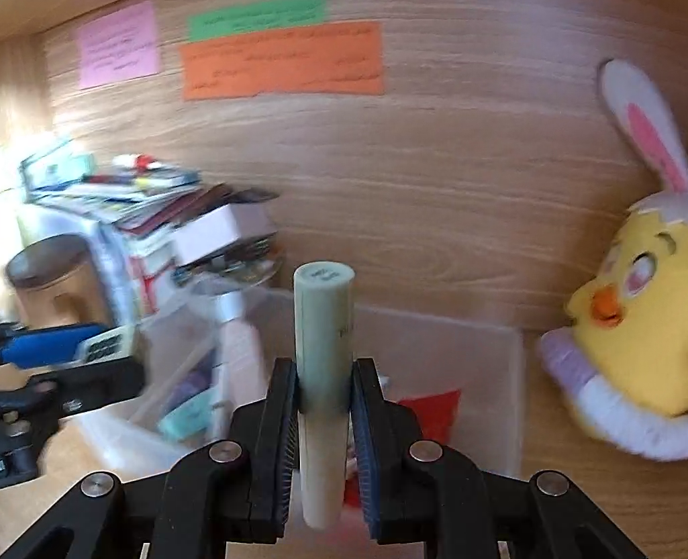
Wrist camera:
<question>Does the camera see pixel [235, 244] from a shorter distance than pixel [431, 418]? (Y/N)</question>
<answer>N</answer>
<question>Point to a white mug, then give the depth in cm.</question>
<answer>This image doesn't seem to have a white mug in it.</answer>
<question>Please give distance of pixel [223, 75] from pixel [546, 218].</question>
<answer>~32.6 cm</answer>
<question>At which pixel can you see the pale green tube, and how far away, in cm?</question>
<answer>[323, 362], 10.7 cm</answer>
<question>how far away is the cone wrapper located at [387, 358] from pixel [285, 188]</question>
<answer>I can't spot any cone wrapper.</answer>
